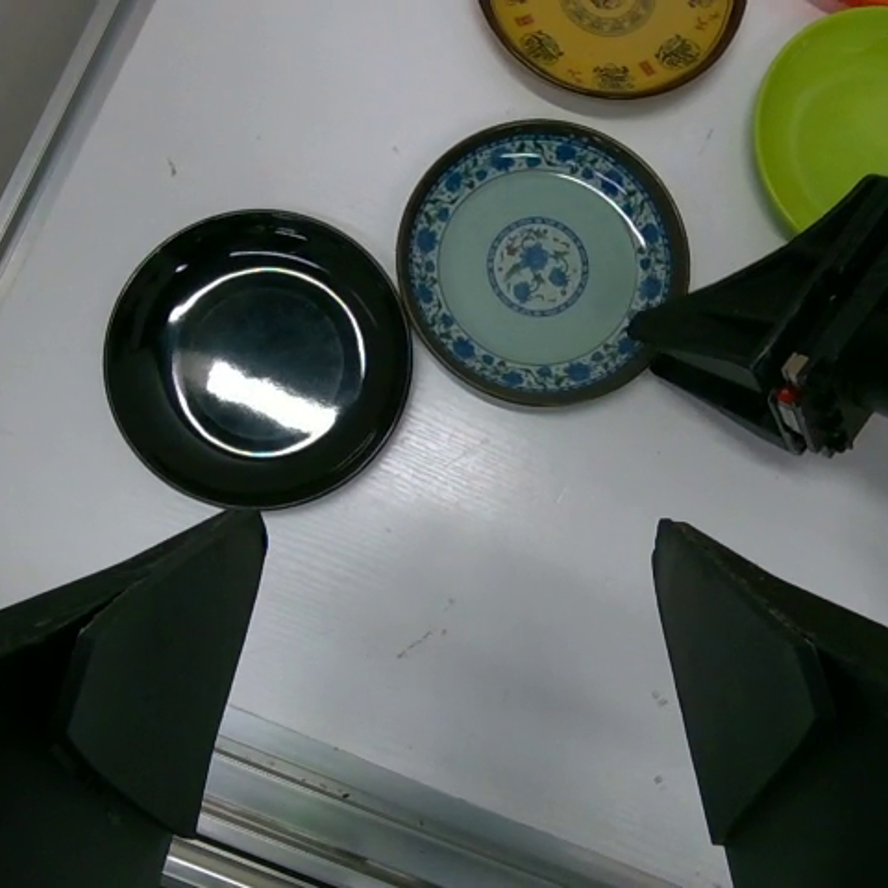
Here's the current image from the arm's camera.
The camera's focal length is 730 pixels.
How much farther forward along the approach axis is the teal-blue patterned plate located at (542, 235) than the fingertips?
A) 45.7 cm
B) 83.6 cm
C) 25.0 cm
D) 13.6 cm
C)
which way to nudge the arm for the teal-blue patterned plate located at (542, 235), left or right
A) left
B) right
B)
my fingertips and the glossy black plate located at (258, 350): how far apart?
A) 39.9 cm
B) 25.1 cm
B)
